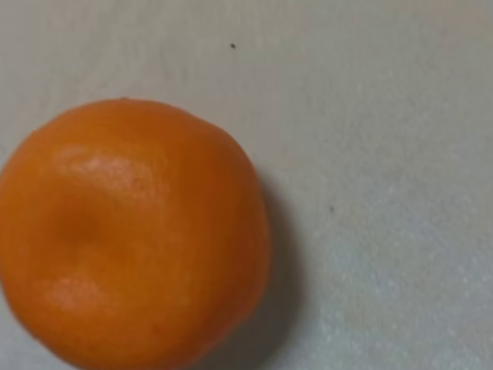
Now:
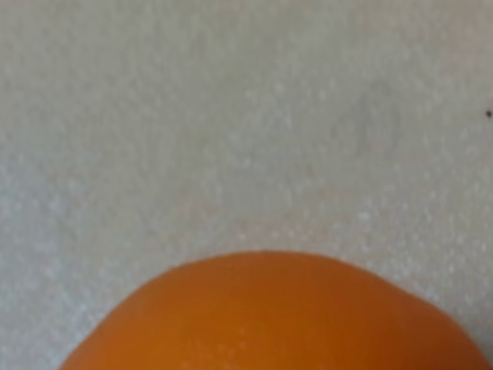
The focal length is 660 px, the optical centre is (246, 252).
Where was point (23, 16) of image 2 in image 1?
out of view
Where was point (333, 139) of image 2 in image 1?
[150, 70]
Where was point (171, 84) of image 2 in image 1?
[54, 47]
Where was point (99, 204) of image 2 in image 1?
[18, 125]
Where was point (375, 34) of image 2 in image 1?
[164, 7]
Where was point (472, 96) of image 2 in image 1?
[222, 36]
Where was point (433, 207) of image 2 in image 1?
[211, 104]
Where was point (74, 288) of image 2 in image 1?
hidden
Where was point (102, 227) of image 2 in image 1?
[21, 139]
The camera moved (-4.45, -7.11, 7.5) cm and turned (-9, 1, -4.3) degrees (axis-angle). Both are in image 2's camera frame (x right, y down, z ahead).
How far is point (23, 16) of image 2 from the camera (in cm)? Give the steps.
Same point in image 1: out of view, so can't triangulate
Estimated depth ≈ 12.4 cm
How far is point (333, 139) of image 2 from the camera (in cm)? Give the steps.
Same point in image 1: (150, 70)
Lens distortion: small
Without the rotation = (150, 70) rotated by (9, -1, 4.3) degrees = (151, -56)
Parallax in y = -56 - 139 = -195 px
Pixels from centre = -56 - 252 = -308 px
Depth = (focal length × move down - pixels from centre × move ahead) / parallax = (660 × (-7.11) - (-308) × 7.5) / (-195) = (-4692.6 - (-2310)) / (-195) = -2382.6 / (-195) = 12.2 cm
